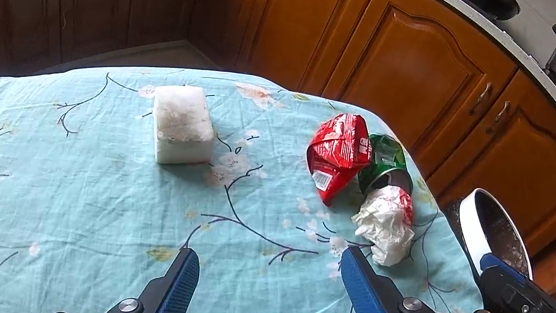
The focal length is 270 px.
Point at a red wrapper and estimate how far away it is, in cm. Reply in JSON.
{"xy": [339, 151], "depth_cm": 22.9}
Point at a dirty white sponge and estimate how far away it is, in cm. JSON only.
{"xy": [183, 125], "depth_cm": 22.0}
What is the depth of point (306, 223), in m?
0.231
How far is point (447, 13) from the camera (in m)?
0.483
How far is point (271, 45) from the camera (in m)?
0.947
